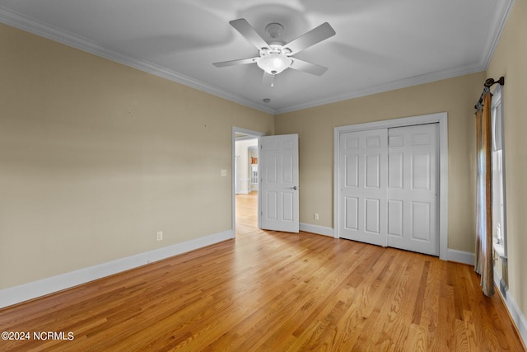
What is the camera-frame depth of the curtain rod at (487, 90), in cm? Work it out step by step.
Edge pixels: (474, 107), (504, 77)
Actual size across the line of sight ≈ 40.9 cm
Apparent size = √((504 − 474)² + (107 − 77)²) = 42 px
Focal length ≈ 230 px
Depth = focal length × actual size ÷ apparent size = 230 × 40.9 ÷ 42 = 224.0 cm
